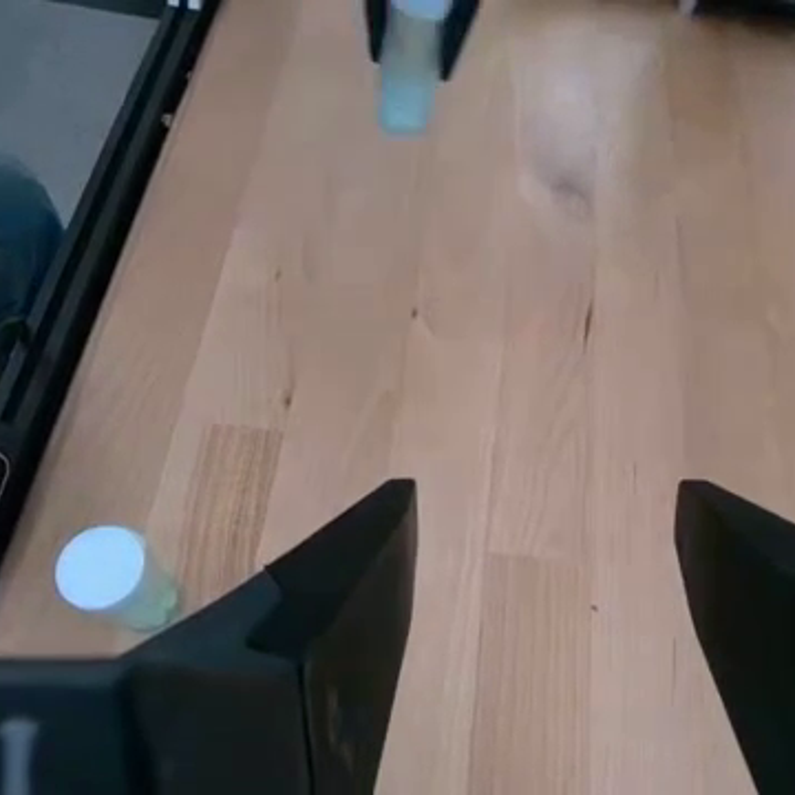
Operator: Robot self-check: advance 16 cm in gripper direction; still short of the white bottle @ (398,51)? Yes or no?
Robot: Yes
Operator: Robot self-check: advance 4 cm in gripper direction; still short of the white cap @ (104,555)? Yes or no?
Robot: Yes
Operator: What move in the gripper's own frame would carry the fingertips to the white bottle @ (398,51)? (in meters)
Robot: 0.043 left, 0.082 up and 0.213 forward
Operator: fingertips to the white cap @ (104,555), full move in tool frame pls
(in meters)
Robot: 0.132 left, 0.075 down and 0.101 forward
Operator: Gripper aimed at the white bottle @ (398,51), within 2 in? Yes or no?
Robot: No
